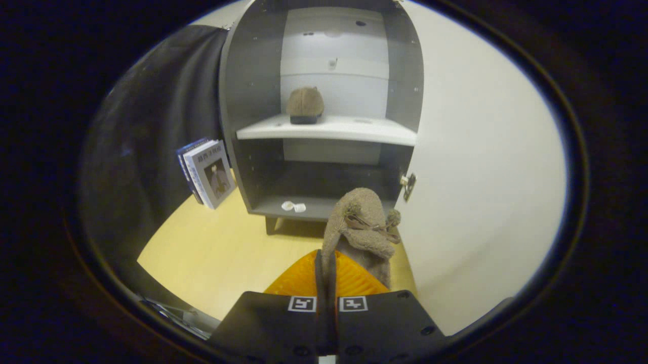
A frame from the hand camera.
camera to pixel [438, 209] distance pls
A) 325 millimeters B) 197 millimeters C) 534 millimeters
B

Which is the more faraway one, the pale wooden floor at [223, 253] or pixel [456, 252]?
A) pixel [456, 252] B) the pale wooden floor at [223, 253]
B

How far back from the lens is the open shoe cabinet at [324, 131]?
A) 375 millimeters B) 255 millimeters
B

Quick one: depth of pixel [440, 90]?
A) 155 millimeters B) 259 millimeters C) 434 millimeters
A

From where this photo was taken, how far away is pixel [231, 152]?
A) 256 millimeters B) 139 millimeters
A

